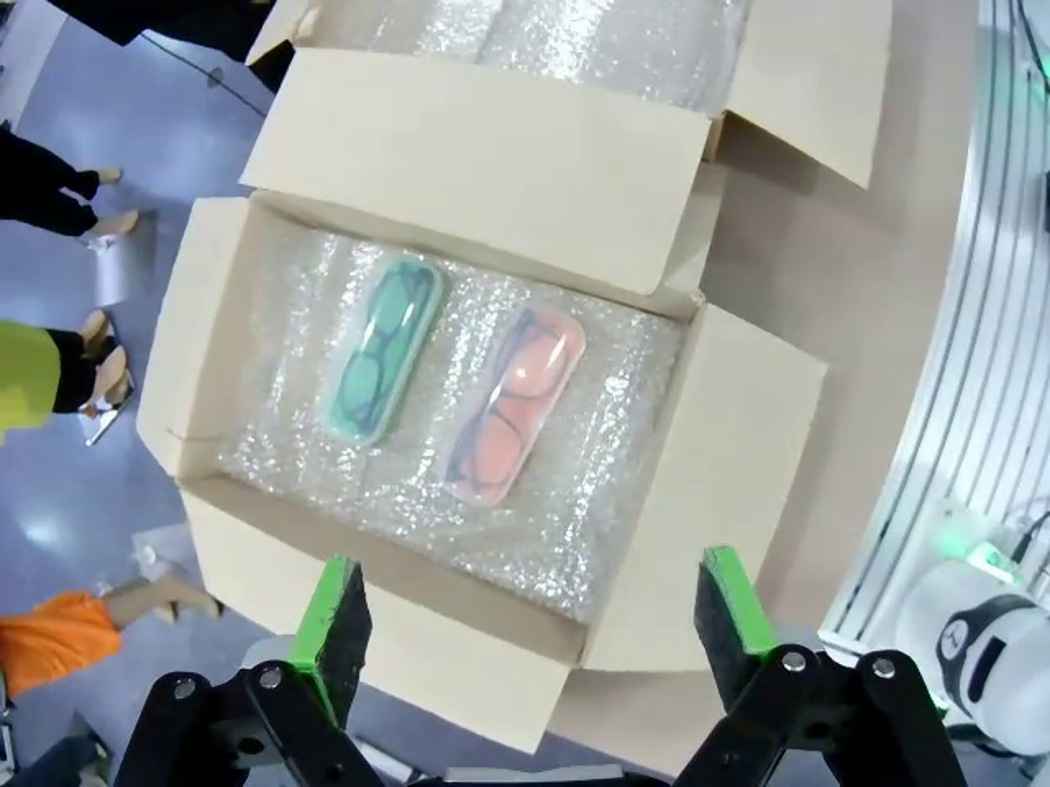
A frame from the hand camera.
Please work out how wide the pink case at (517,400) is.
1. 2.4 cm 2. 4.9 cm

2

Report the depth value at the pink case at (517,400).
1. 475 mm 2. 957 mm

1

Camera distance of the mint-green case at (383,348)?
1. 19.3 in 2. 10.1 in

1

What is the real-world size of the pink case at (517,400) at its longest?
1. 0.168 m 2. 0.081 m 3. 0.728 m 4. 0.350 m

1

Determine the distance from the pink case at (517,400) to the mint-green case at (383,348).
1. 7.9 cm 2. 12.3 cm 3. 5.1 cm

2

